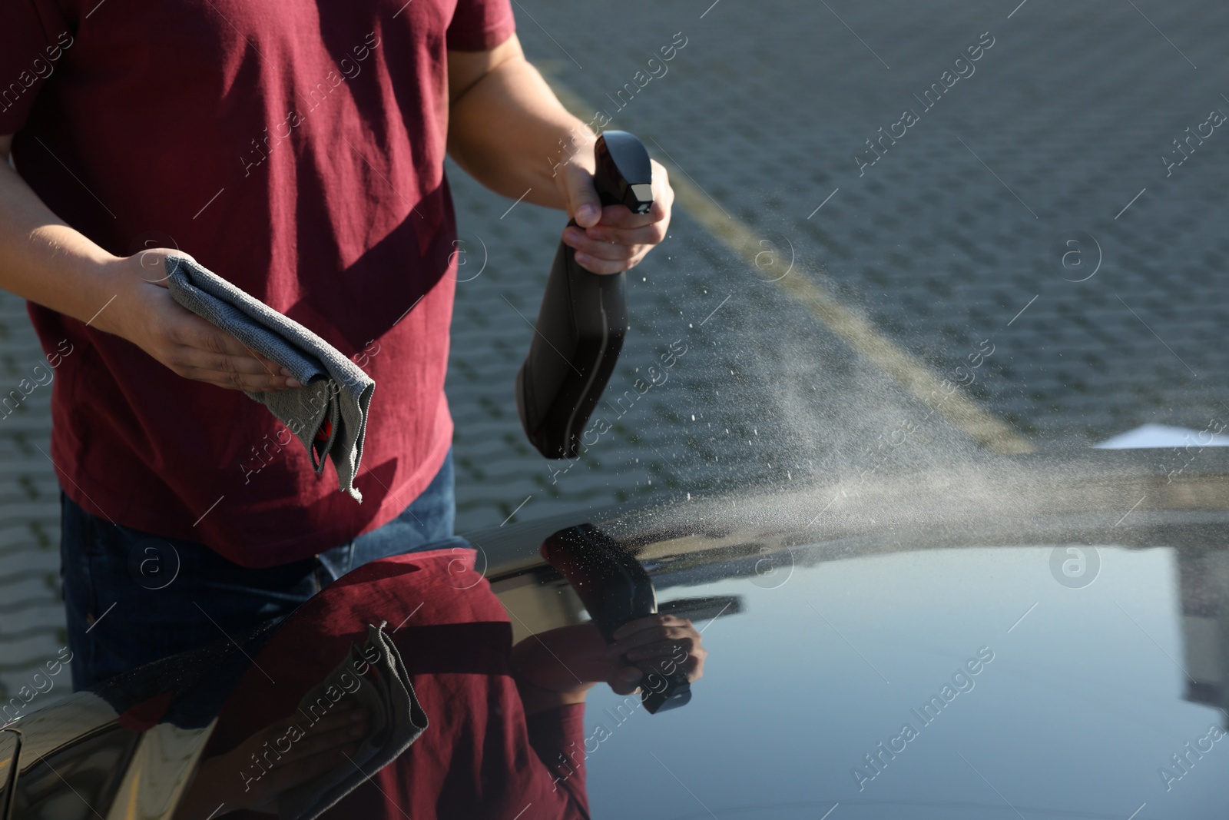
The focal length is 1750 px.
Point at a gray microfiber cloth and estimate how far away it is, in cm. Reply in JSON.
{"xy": [294, 352], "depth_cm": 115.9}
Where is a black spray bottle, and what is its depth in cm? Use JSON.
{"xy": [581, 316], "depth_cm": 150.3}
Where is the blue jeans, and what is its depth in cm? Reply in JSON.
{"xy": [200, 583], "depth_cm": 135.6}
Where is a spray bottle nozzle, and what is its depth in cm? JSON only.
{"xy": [624, 172], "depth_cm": 138.2}
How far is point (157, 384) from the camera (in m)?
1.31
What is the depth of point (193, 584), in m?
1.35
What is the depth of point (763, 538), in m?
1.31
